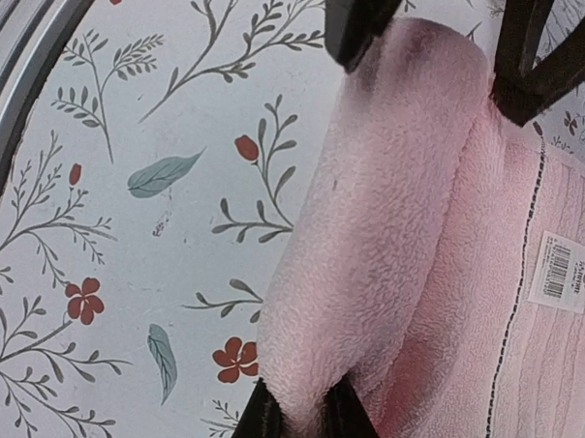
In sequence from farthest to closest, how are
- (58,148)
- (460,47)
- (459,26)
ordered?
(459,26), (58,148), (460,47)

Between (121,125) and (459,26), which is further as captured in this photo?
(459,26)

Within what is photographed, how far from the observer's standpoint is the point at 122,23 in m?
0.117

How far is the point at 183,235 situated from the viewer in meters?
0.113

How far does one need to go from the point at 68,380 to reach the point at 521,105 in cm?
18.8

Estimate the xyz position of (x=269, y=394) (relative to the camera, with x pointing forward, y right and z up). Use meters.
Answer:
(0.075, -0.006, -0.044)

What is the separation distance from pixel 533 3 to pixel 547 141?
97 mm

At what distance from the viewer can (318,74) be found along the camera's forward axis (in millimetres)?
124

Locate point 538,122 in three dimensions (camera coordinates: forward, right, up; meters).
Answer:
(0.137, 0.131, 0.051)

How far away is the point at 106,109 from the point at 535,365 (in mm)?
216

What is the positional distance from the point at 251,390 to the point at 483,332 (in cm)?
9.2

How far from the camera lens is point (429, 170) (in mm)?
84

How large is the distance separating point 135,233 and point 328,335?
0.259 ft

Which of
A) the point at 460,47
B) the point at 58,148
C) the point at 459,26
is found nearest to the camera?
the point at 460,47

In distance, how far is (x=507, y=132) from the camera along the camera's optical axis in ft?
0.393

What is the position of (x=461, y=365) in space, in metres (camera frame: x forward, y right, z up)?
(0.106, 0.064, -0.056)

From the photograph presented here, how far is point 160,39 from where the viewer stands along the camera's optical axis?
11.9 centimetres

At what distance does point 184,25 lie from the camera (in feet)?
0.395

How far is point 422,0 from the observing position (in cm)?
13.5

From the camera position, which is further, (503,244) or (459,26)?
(459,26)

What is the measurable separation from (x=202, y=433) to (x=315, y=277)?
0.283 ft

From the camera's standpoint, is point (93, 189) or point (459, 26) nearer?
point (93, 189)

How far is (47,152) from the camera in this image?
0.359 feet
